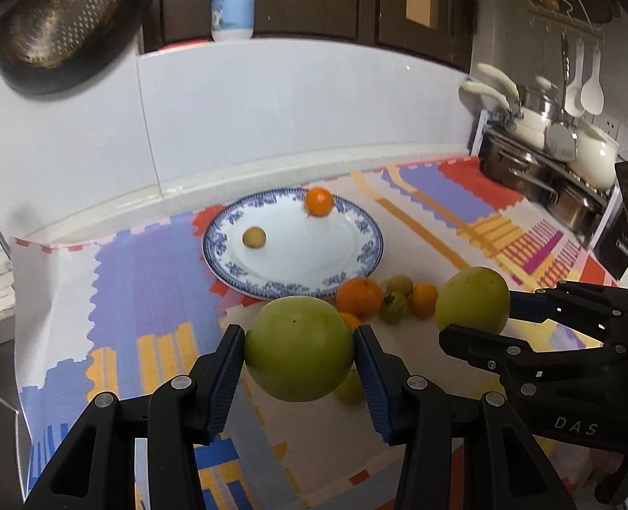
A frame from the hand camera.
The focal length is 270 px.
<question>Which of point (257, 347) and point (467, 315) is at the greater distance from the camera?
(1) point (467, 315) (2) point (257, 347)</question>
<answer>(1)</answer>
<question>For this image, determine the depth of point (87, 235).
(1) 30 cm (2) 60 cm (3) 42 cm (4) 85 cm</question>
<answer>(1)</answer>
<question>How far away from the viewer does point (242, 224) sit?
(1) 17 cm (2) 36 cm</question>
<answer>(2)</answer>
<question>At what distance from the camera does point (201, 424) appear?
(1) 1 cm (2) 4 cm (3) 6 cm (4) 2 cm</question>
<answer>(3)</answer>
